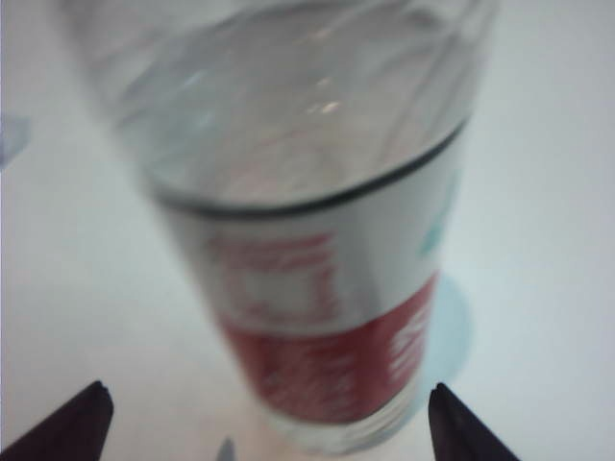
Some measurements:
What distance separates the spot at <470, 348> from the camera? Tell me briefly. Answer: It's 7.0in away.
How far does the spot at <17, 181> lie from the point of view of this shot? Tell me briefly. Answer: Somewhere near 11.6in.
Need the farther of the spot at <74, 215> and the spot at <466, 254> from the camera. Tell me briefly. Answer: the spot at <74, 215>
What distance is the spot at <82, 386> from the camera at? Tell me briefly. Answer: It's 7.5in away.
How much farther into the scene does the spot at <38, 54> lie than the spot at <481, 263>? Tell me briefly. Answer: 8.6in.
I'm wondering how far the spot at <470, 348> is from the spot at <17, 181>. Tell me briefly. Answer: Roughly 11.7in.
